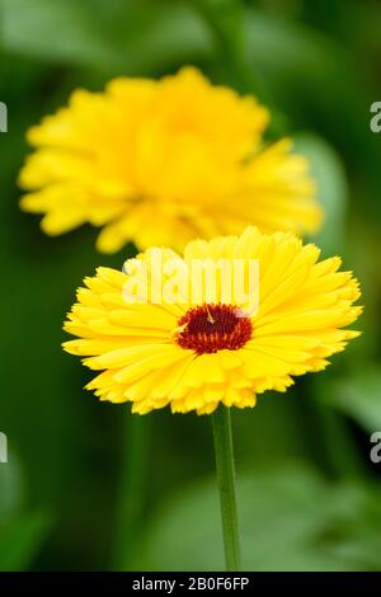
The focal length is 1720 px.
Lengthwise, the pollen center disc comes in at around 1.4 centimeters.
The pollen center disc lies at roughly 32.2 centimeters from the camera.
